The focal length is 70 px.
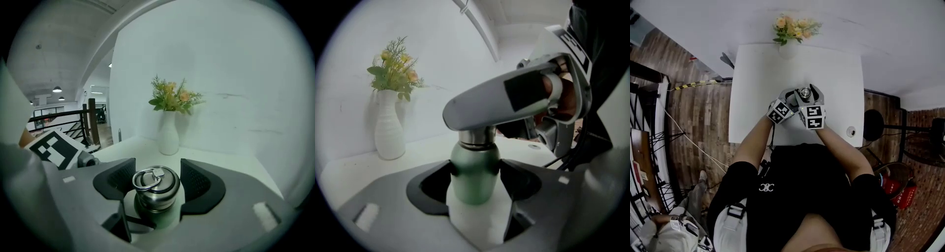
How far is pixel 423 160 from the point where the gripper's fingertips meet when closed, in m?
0.181

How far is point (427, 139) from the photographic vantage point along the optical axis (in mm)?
349

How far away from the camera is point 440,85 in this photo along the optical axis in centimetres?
39.0

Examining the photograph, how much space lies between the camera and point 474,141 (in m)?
0.087

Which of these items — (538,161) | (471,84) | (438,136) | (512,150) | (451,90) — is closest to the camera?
(538,161)

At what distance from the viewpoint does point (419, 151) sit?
8.93 inches

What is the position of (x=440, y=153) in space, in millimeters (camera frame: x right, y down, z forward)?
(-114, 100, 238)

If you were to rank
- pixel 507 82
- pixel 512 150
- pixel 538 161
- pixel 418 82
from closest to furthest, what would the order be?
pixel 507 82, pixel 538 161, pixel 418 82, pixel 512 150

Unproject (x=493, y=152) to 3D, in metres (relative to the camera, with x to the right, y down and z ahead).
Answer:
(0.027, 0.035, 0.092)

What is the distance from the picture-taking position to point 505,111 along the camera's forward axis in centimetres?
3.7

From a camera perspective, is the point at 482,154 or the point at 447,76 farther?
the point at 447,76

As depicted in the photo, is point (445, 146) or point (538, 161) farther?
point (445, 146)

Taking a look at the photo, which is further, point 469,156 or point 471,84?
point 471,84

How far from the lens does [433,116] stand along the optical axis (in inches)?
15.16

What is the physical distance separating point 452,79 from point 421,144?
45.4cm

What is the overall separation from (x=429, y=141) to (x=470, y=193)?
0.310 metres

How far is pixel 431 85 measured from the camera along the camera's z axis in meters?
0.341

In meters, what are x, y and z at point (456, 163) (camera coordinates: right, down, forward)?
(-0.021, 0.051, 0.091)

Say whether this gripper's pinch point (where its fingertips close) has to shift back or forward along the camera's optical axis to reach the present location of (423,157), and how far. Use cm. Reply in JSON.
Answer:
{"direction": "forward", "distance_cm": 8.9}

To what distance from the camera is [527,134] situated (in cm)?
10.0

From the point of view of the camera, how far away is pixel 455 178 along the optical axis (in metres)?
0.097

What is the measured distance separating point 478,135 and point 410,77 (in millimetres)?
265

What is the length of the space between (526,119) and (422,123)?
0.410m

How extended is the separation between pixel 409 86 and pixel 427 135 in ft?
0.849

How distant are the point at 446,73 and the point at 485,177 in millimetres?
551

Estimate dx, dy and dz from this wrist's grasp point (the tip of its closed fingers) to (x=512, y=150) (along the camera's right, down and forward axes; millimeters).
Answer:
(155, 51, 170)

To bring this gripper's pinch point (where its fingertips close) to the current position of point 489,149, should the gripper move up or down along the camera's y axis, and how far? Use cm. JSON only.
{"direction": "up", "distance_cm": 2.2}
